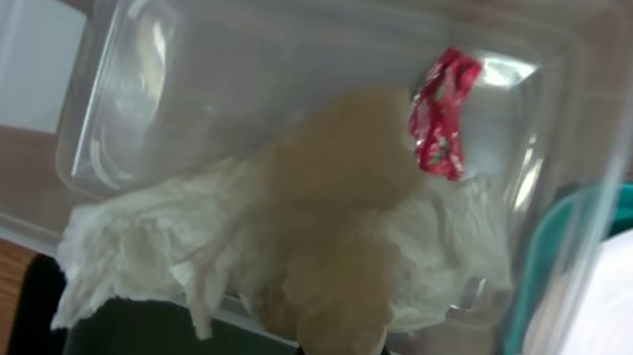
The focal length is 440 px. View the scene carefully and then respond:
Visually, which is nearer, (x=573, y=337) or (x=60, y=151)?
(x=573, y=337)

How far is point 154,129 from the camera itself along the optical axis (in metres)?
0.323

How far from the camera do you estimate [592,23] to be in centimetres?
26.1

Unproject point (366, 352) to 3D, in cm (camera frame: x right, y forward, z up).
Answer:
(0.8, 7.3, -2.9)

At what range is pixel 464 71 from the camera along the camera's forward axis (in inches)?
10.12

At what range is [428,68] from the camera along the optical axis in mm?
283

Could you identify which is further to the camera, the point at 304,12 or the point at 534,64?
the point at 304,12

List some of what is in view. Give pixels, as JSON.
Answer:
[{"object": "clear tub", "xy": [30, 125]}]

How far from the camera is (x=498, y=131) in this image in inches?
10.63

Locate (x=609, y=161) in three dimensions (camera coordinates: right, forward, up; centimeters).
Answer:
(11.6, 16.7, 0.6)

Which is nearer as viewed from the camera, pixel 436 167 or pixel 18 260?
pixel 436 167

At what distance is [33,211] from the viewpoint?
0.324 meters

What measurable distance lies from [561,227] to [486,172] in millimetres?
54

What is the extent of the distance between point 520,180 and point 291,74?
164mm

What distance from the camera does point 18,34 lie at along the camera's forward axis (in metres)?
0.305

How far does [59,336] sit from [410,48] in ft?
1.064

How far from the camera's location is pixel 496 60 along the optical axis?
273mm

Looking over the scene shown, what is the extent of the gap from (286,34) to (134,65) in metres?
0.115
